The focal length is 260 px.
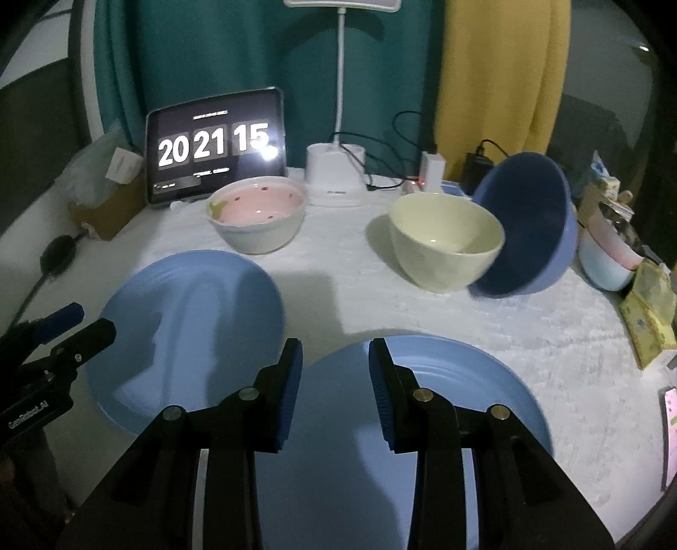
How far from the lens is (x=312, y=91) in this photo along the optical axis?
347mm

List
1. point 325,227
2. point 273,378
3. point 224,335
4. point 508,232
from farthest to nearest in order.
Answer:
point 325,227
point 508,232
point 224,335
point 273,378

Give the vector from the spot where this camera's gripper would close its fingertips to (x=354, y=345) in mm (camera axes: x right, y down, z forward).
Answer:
(12, 11, 46)

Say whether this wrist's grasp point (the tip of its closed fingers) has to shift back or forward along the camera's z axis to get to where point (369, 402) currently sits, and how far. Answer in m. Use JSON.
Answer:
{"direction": "forward", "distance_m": 0.038}

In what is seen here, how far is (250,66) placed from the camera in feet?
1.105

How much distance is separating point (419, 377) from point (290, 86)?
1.486 feet

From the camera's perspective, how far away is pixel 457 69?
0.267 m

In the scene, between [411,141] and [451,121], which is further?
[411,141]

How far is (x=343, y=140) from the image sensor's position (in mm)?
391

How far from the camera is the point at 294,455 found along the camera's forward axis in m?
0.138

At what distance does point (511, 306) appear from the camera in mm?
237

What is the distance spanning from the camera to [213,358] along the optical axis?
0.186 meters

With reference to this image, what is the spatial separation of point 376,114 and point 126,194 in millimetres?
440

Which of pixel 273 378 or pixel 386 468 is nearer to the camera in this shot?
pixel 273 378

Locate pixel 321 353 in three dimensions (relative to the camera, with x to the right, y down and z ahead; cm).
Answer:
(-1.1, 6.2, 20.4)

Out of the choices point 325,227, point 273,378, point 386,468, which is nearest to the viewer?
point 273,378

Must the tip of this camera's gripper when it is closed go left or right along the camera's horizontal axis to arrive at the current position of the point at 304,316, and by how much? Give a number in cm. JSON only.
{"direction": "left", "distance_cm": 2.8}

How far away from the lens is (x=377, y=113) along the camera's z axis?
369 millimetres

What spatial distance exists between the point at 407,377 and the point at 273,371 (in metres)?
0.048

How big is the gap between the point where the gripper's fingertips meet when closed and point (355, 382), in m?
0.057

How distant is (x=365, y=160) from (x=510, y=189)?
26.2 centimetres

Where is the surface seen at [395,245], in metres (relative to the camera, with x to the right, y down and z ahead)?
(0.058, -0.030, 0.245)

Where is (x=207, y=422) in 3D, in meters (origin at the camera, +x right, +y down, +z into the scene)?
(-0.039, 0.044, 0.063)

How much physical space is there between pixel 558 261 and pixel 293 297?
244mm

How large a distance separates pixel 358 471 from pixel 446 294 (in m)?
0.189

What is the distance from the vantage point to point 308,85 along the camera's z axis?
34.0cm

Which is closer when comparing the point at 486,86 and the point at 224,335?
the point at 224,335
